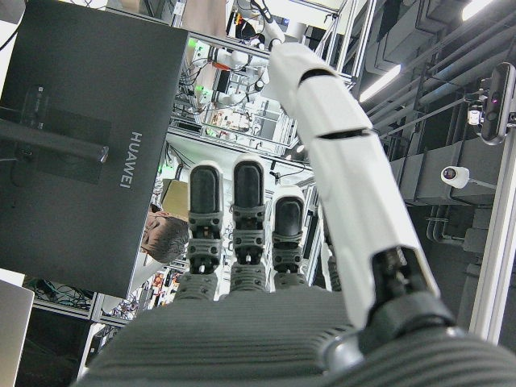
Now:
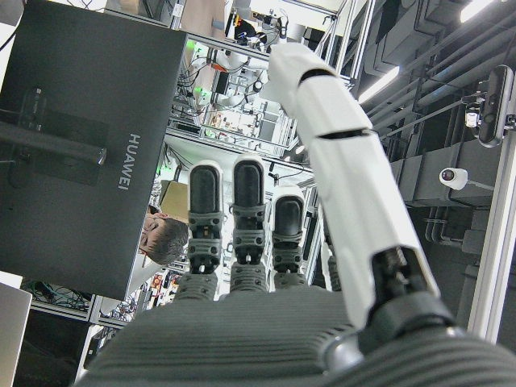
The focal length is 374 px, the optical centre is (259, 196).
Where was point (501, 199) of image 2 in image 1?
[504, 197]
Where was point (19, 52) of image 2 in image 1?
[21, 51]
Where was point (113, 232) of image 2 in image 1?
[114, 230]
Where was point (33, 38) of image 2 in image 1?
[34, 36]
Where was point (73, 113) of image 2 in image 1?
[75, 111]
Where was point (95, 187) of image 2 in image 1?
[97, 185]
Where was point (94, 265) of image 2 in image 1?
[96, 263]
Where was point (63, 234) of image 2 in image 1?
[65, 232]
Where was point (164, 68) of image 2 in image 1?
[166, 66]
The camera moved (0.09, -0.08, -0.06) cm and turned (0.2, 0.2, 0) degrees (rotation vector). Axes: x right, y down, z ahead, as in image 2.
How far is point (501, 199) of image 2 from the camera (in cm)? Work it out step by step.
Match in image 1: (504, 197)
Lens distortion: small
With the camera's turn undone = (504, 197) rotated by (-0.2, -0.2, 0) degrees = (502, 198)
Disparity in x = 502 - 501 = 1 px, too small to triangulate
Depth ≈ 54.6 cm
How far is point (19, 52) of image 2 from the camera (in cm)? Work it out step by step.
Match in image 1: (21, 51)
Lens distortion: small
With the camera's turn undone = (21, 51) rotated by (-0.2, -0.2, 0) degrees = (19, 52)
Disparity in x = 19 - 19 = 0 px, too small to triangulate
Depth ≈ 69.1 cm
